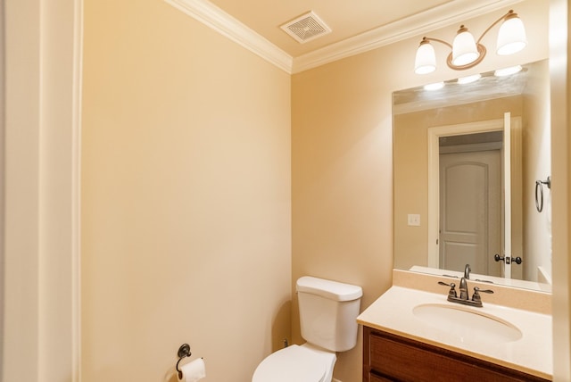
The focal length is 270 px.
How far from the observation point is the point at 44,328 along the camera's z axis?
1.37 ft

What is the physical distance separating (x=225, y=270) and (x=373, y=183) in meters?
1.09

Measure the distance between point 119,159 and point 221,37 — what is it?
952 mm

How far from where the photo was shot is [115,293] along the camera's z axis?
1.14 meters

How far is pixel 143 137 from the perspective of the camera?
1.23 metres

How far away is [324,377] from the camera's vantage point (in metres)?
1.50

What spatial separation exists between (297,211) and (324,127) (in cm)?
67

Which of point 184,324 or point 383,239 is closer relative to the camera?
point 184,324

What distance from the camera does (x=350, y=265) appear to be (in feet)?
6.07

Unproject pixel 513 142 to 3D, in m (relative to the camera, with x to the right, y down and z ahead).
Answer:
(1.18, -0.25, 1.39)

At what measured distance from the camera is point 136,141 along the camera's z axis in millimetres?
1205

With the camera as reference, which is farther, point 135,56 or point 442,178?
point 442,178

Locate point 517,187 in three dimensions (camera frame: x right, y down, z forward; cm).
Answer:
(119, -2, 139)

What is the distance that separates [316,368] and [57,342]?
1459 mm

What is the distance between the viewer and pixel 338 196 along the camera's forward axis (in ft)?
6.26

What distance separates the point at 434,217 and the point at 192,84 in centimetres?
158

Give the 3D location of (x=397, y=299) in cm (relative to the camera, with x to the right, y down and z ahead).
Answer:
(61, 59, 147)

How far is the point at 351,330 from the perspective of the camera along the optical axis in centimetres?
173

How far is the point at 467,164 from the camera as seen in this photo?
1.51 metres

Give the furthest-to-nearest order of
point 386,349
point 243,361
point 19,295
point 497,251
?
point 243,361 > point 497,251 > point 386,349 > point 19,295

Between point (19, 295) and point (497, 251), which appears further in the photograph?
point (497, 251)

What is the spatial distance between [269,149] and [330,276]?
1.01 meters

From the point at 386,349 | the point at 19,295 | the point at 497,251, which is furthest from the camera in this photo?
the point at 497,251
